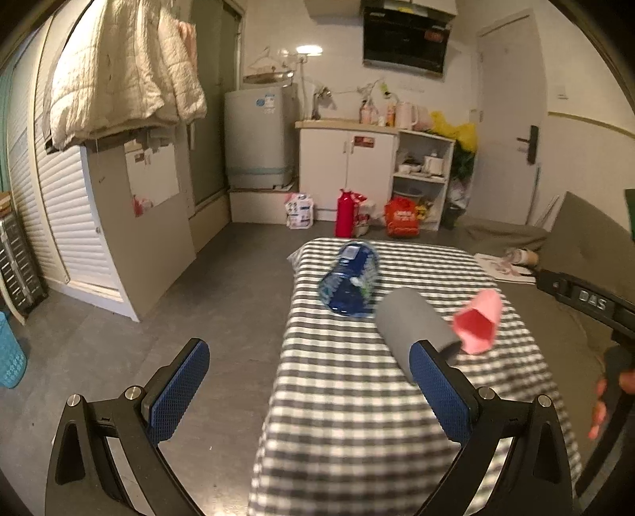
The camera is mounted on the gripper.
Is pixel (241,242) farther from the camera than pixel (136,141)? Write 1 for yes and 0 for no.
1

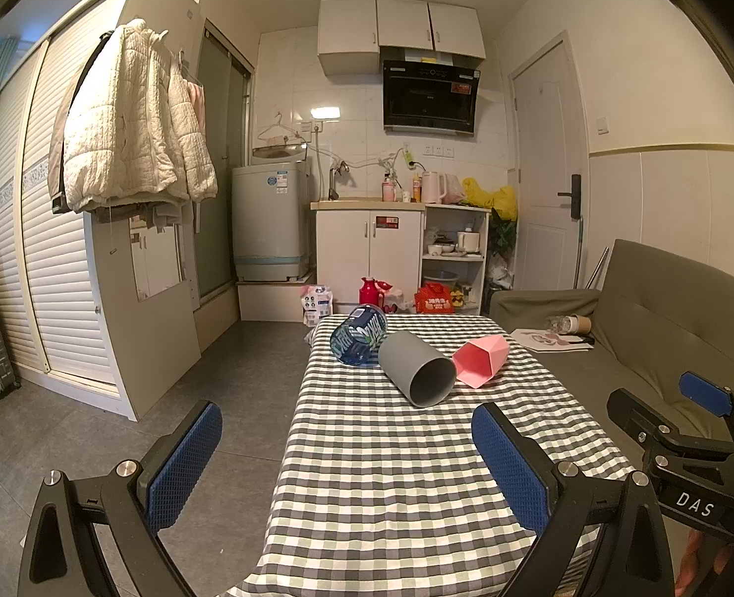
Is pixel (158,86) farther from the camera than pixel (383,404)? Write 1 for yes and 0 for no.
1

